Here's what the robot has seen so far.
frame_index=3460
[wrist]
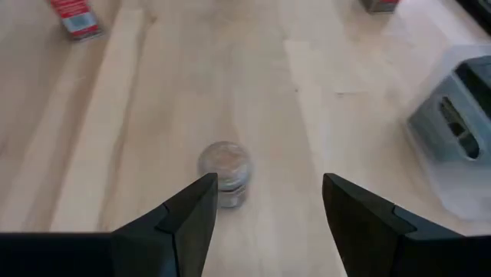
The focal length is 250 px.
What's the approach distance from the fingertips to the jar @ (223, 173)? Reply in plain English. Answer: 7 centimeters or so.
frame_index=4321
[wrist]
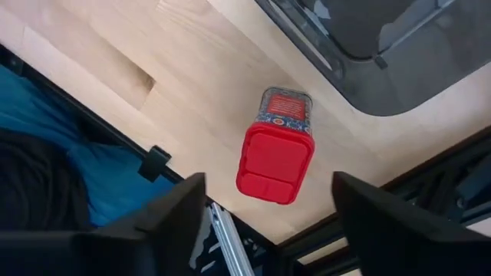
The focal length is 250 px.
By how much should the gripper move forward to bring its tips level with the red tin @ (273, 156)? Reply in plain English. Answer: 6 centimeters or so.
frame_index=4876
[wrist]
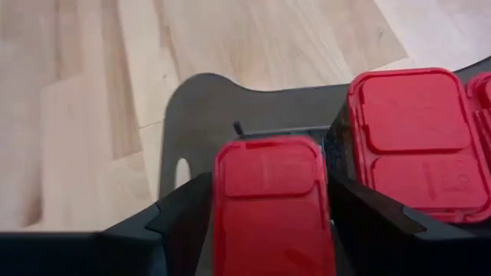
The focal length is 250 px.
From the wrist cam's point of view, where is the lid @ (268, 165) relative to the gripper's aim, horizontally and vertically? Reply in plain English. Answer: The move is 0 centimeters left and 1 centimeter up.
